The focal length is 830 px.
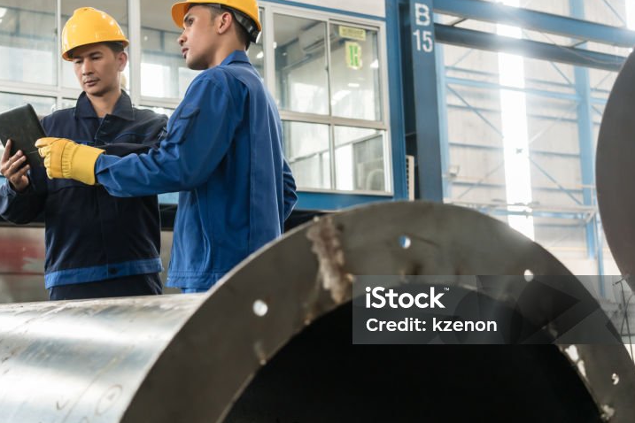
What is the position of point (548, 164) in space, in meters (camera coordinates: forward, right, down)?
(17.52, 4.78, -0.98)

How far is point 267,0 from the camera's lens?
7.65m

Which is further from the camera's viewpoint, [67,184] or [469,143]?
[469,143]

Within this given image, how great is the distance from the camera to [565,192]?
1735 cm

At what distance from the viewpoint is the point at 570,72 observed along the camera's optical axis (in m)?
18.3

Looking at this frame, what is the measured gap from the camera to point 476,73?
16970 millimetres

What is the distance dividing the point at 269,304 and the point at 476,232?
22 cm

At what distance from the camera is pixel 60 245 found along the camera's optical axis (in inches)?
80.5

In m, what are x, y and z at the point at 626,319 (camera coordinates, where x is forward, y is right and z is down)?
(3.16, 1.15, 0.40)

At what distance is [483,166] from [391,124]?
8669mm

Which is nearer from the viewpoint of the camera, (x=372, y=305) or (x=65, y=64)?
(x=372, y=305)

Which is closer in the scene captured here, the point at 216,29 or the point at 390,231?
the point at 390,231

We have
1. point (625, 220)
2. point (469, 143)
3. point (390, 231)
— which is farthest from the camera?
point (469, 143)

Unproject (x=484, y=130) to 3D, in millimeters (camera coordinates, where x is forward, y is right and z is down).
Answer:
(16969, 3371, -1638)

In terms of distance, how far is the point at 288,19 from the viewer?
26.4 ft

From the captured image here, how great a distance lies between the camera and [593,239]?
56.2 ft

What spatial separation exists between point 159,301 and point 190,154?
83 cm

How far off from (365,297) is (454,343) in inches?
6.9

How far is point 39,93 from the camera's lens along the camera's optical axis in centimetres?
636

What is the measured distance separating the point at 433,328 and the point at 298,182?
24.6 ft

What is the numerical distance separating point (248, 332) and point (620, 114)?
190 cm

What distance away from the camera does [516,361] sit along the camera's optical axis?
0.87 metres

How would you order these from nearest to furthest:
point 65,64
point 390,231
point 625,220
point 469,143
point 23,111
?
point 390,231
point 23,111
point 625,220
point 65,64
point 469,143
